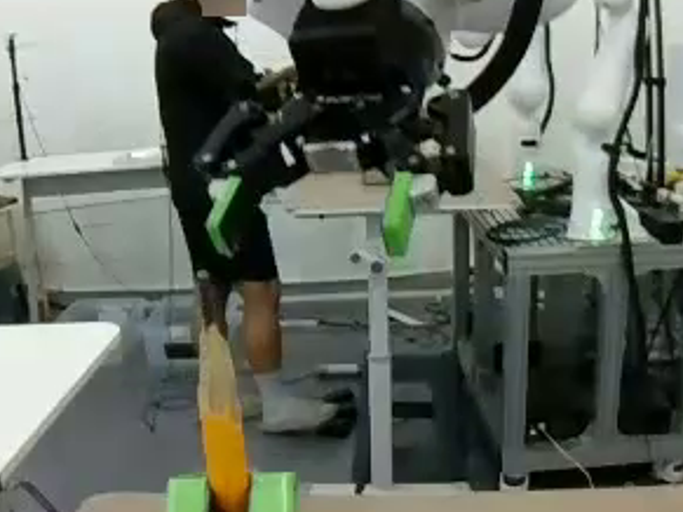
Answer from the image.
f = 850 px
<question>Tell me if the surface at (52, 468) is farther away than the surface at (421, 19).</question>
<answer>yes</answer>
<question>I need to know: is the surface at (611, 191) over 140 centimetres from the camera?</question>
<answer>yes</answer>
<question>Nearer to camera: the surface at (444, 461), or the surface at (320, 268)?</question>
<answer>The surface at (444, 461) sits closer.</answer>
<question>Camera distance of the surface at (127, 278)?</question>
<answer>I'd say 404 centimetres.</answer>
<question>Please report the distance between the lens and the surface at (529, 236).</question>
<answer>231 centimetres or so.</answer>
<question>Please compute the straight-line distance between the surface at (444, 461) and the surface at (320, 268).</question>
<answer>About 185 centimetres, straight-line.</answer>
